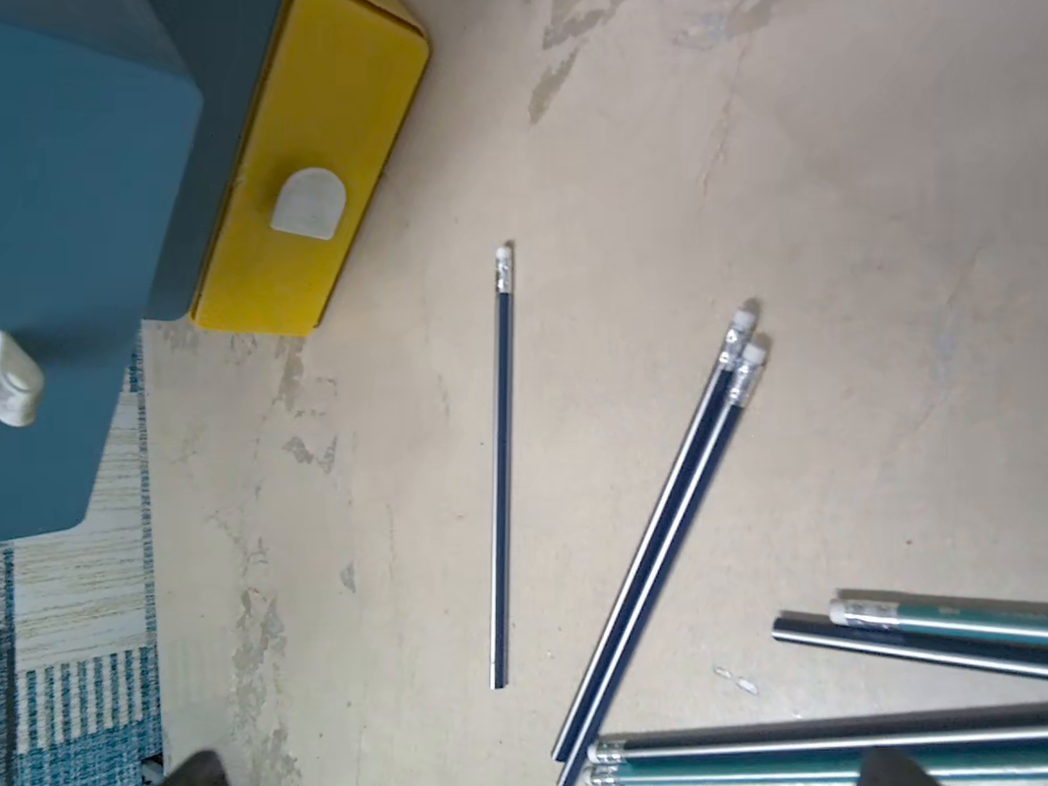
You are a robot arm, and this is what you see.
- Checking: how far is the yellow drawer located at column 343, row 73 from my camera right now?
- 31.8 cm
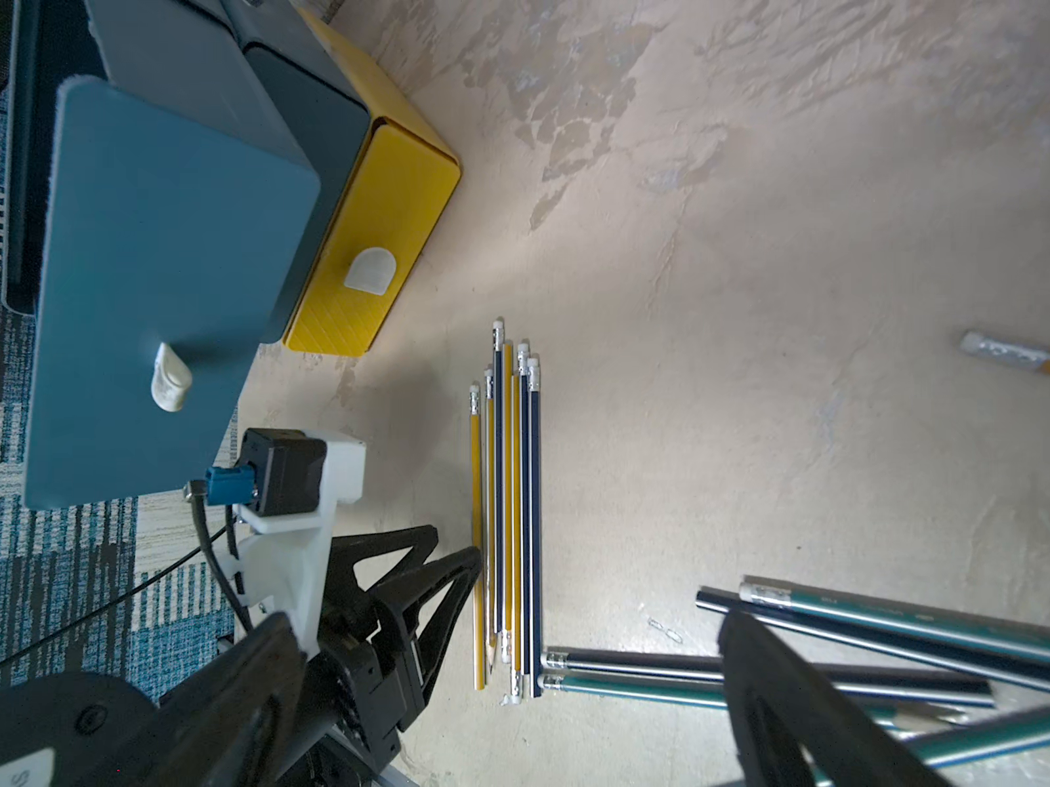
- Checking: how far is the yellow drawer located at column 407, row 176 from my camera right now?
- 30.8 cm
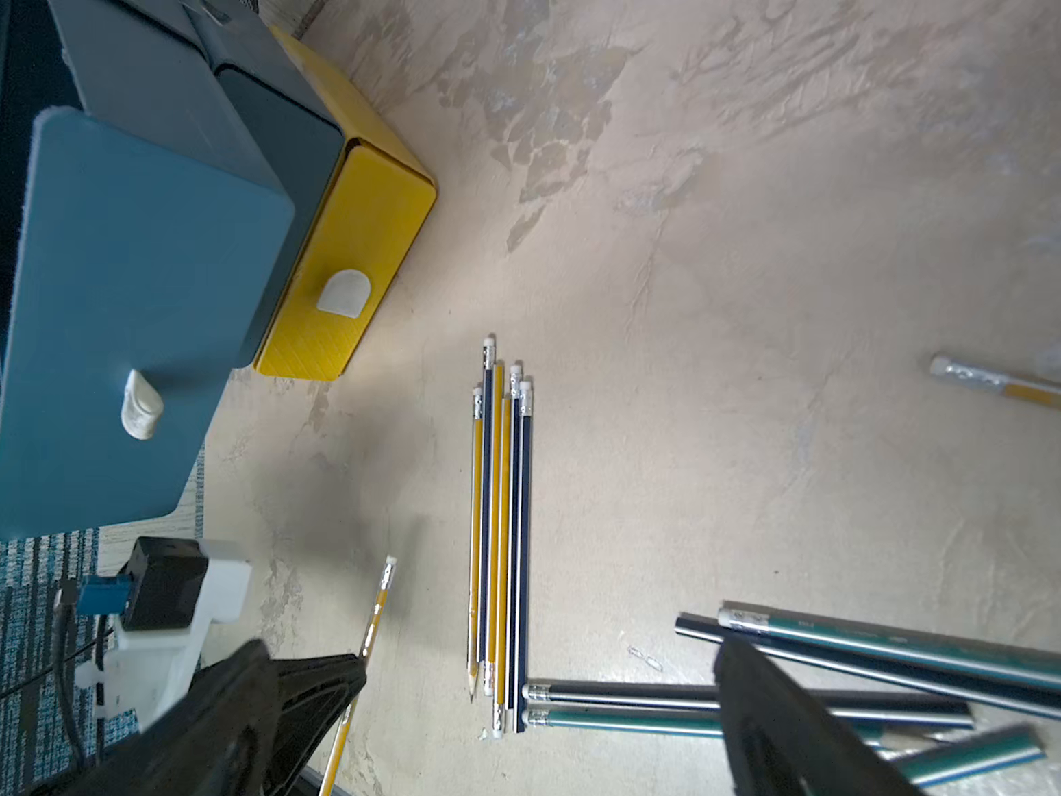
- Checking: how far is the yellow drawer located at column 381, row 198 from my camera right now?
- 31.5 cm
